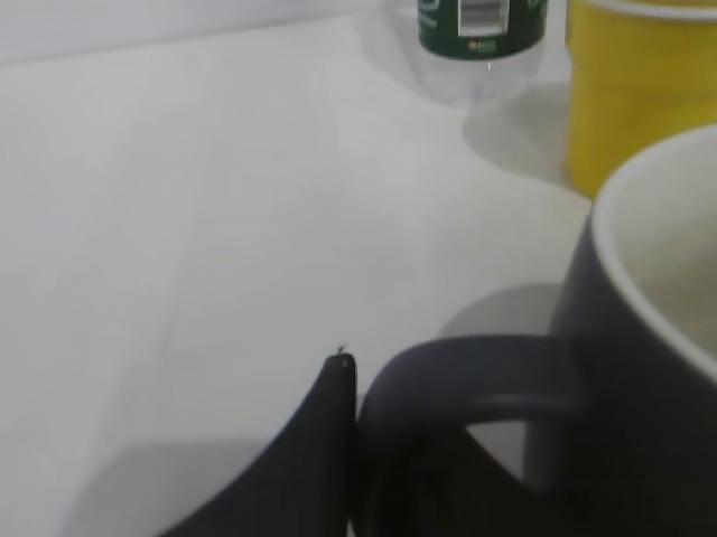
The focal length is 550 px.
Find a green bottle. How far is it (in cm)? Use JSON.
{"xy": [456, 28], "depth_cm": 22.9}
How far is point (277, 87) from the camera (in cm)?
29.1
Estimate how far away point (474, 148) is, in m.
0.23
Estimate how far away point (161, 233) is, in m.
0.22
